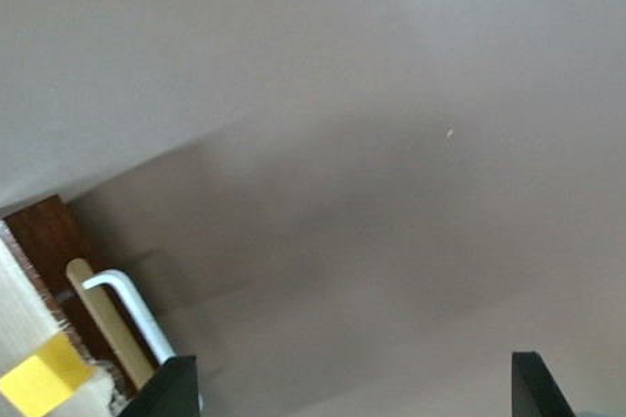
If the image were flipped vertically, which would be further left, the block at pixel column 43, row 376 or the handle at pixel column 145, row 319?
Answer: The block
If this photo were mirrored by mistake, on which side of the block at pixel column 43, row 376 would the handle at pixel column 145, row 319 appear, left or right?
Answer: Left
